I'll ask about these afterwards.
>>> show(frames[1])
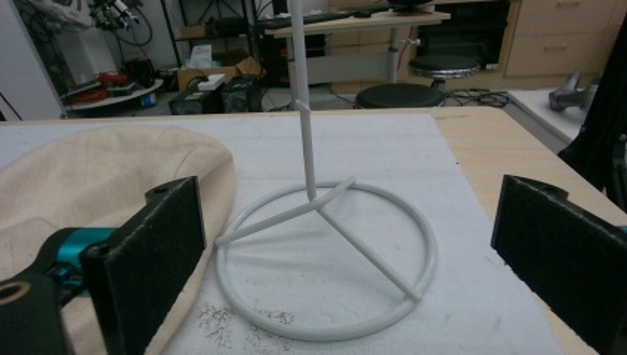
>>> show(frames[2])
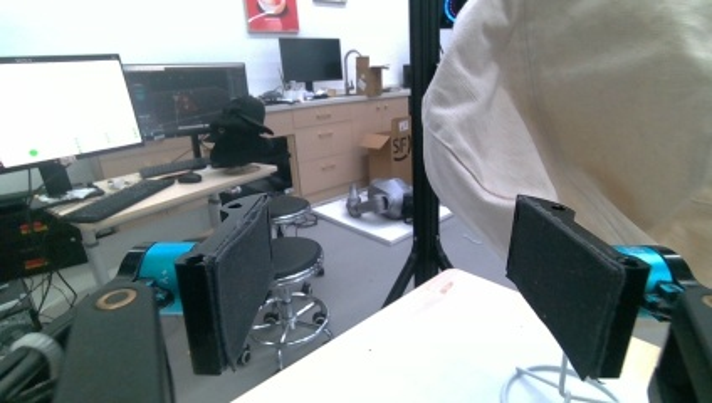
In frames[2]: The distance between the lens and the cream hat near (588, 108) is 22 centimeters.
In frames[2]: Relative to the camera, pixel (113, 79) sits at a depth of 141 centimeters.
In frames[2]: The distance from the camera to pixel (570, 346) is 8 centimeters.
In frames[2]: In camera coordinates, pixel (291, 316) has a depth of 146 centimeters.
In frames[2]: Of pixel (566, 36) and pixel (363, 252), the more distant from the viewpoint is pixel (363, 252).
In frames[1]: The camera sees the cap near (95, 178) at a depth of 26 centimeters.
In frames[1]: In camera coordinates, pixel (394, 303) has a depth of 17 centimeters.
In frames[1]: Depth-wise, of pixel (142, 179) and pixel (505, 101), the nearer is pixel (142, 179).
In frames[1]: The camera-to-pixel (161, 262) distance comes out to 7 centimeters.
